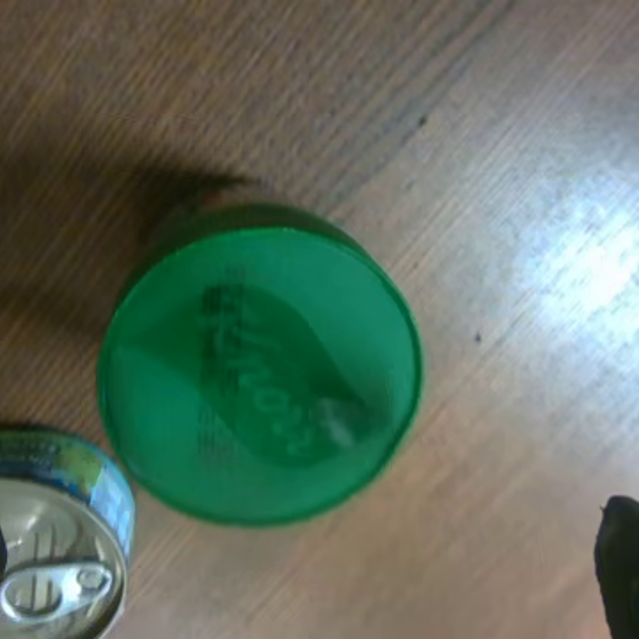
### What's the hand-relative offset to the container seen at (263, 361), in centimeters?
0.8 cm left; 1.6 cm up; 2.9 cm forward

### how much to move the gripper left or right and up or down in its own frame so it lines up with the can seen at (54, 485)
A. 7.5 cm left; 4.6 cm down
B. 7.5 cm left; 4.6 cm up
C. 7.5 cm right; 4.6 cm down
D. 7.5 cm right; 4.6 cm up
A.

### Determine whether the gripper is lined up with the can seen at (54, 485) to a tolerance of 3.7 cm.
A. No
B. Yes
A.

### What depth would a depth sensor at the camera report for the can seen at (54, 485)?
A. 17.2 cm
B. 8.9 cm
A.

